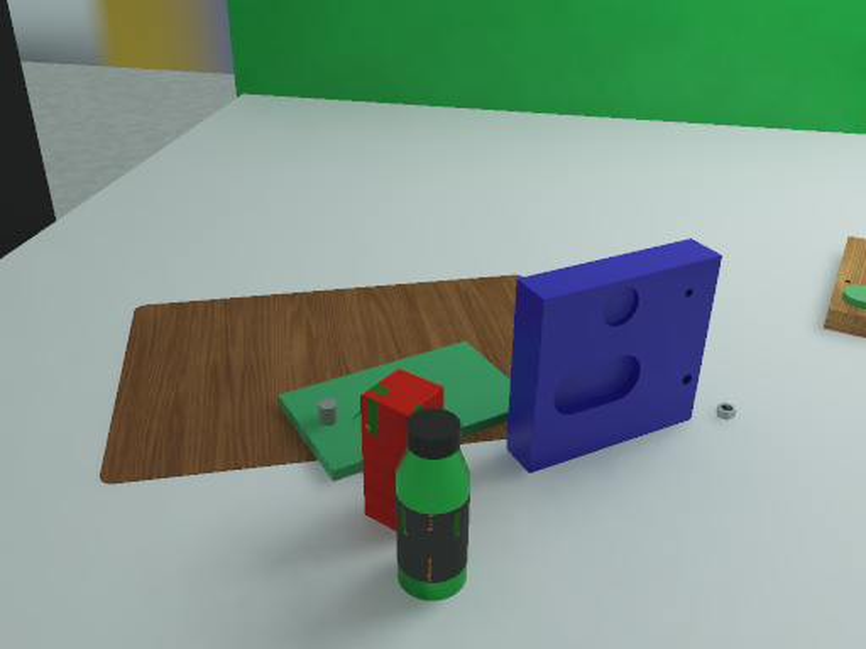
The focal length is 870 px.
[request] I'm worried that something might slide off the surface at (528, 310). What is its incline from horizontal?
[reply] 90 deg
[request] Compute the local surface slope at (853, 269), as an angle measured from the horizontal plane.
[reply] 0 deg
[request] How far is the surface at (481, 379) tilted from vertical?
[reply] 90 deg
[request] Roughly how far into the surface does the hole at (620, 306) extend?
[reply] 0.5 centimeters
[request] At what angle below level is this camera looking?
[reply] 30 deg
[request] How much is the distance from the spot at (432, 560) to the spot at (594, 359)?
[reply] 18.4 centimeters
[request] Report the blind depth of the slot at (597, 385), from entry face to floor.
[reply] 0.9 centimeters
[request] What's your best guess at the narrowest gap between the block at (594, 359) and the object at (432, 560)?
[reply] 9.7 centimeters
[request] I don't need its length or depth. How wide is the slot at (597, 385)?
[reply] 3.8 centimeters
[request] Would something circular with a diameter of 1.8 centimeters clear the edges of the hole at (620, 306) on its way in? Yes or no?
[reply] yes
